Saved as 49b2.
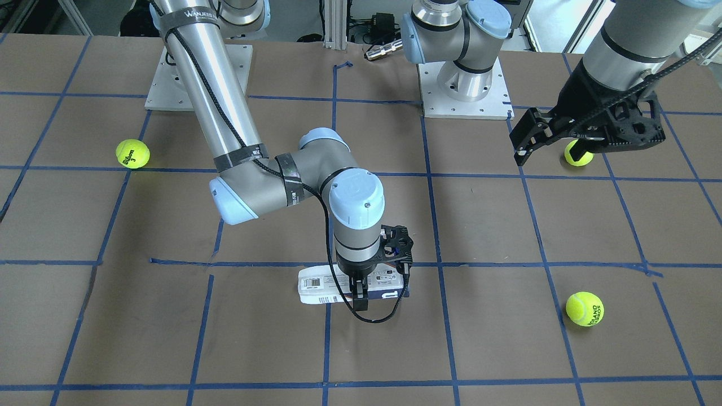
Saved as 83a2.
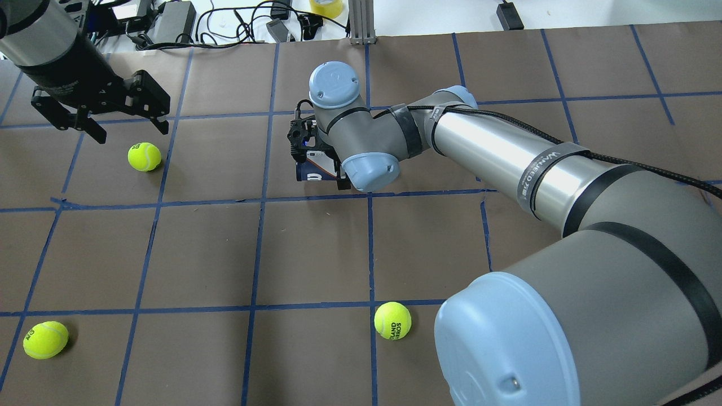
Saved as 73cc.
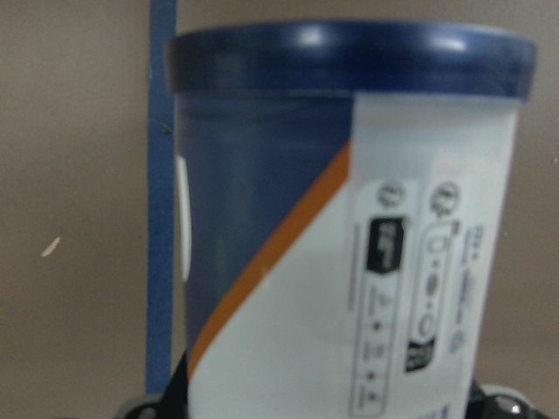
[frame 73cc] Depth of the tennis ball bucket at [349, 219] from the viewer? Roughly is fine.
8 cm, roughly.

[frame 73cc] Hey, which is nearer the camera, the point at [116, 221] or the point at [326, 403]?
The point at [326, 403] is nearer the lens.

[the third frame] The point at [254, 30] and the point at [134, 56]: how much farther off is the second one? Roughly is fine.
Estimated 6 cm.

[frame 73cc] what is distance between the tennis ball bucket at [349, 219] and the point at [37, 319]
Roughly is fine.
About 15 cm, straight-line.

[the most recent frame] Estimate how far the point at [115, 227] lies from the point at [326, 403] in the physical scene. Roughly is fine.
It comes to 11 cm.

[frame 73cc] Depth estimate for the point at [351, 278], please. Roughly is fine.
The depth is 8 cm.

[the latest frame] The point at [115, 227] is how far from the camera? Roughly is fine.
16 cm.

